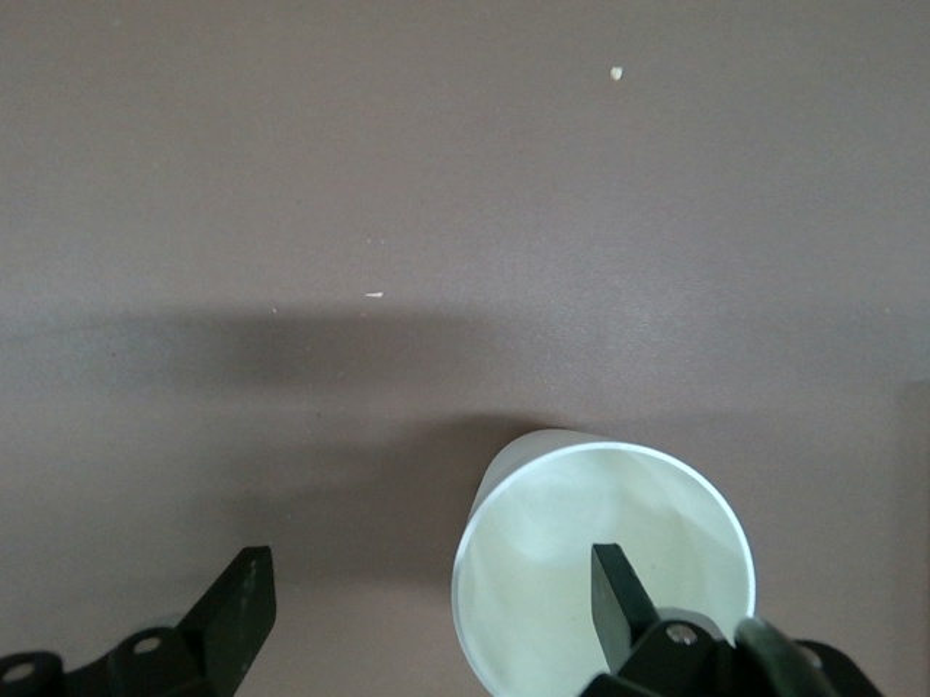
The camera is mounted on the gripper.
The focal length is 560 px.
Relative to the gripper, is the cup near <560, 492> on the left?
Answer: No
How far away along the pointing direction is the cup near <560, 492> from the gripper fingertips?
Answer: 2.1 in along the approach axis.
